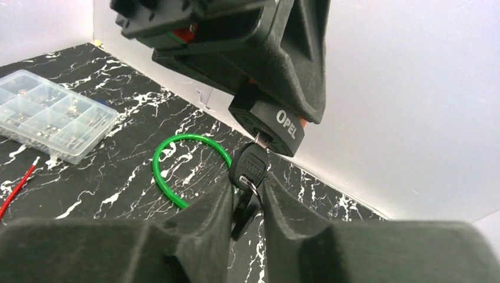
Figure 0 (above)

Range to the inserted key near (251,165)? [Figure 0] About 12.7 cm
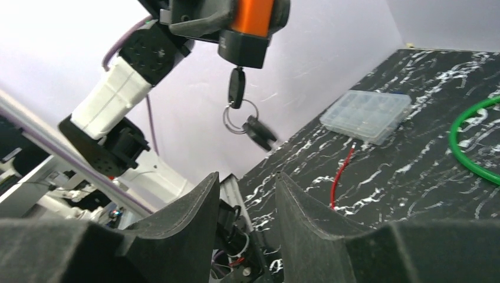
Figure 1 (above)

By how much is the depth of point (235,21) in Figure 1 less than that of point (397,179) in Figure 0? 55.6 cm
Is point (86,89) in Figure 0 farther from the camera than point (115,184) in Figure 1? Nope
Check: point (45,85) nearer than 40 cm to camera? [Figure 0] Nope
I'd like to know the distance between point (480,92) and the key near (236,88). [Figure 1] About 62.5 cm
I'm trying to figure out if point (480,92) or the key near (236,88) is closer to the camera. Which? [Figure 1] The key near (236,88)
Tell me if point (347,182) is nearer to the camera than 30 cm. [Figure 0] Nope
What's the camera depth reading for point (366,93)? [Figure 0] About 58.7 cm
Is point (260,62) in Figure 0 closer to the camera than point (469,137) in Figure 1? Yep
